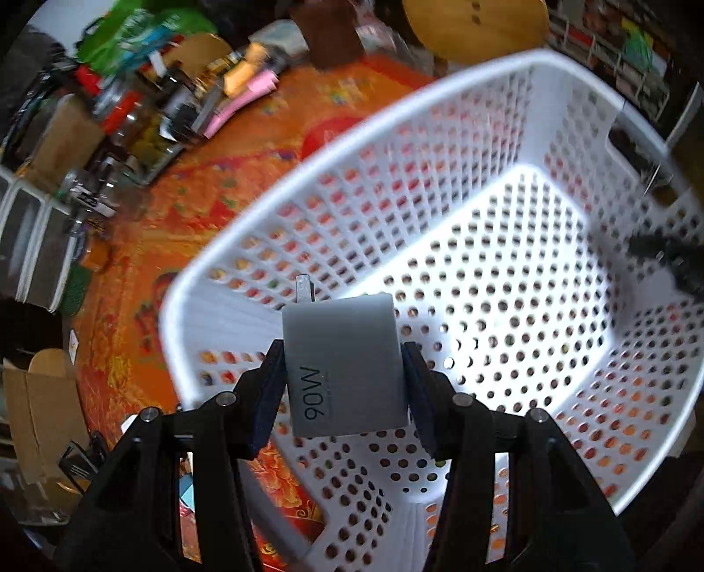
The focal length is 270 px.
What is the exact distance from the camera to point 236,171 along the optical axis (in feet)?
1.025

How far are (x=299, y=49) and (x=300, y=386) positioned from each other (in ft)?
1.719

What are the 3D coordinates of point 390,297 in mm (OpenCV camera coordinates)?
(19, 8, 108)

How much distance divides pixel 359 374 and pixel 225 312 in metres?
0.084

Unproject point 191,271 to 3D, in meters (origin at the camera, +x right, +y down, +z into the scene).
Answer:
(-0.074, -0.003, 0.117)

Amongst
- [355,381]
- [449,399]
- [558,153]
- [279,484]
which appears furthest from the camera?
[279,484]

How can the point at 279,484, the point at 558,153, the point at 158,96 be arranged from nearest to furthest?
1. the point at 558,153
2. the point at 279,484
3. the point at 158,96

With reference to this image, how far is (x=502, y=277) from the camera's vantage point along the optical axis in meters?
0.181

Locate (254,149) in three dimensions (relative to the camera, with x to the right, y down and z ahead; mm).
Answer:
(-116, -167, 314)

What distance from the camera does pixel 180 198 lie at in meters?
0.338

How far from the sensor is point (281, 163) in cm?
29.3

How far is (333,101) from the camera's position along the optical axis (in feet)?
0.992

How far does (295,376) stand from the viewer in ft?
0.335

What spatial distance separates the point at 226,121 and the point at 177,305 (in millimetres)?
382

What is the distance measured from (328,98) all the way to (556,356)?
383 millimetres

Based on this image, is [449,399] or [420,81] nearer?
[449,399]

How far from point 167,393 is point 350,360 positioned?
0.936 feet

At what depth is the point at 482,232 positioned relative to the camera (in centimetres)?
19.5

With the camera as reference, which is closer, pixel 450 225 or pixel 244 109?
pixel 450 225

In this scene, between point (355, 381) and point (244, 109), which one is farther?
point (244, 109)

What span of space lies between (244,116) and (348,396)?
1.372 feet

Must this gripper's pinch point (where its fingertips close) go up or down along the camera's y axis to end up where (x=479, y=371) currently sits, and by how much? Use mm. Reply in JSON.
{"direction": "down", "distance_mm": 32}

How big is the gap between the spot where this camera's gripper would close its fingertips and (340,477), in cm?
9.7

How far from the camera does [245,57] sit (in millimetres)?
328

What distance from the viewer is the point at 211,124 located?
337mm

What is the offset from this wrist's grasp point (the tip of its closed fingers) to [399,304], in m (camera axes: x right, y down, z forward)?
(0.041, -0.015, 0.068)

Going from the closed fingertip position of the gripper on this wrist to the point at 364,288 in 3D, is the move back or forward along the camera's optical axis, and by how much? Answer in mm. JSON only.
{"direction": "forward", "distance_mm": 76}
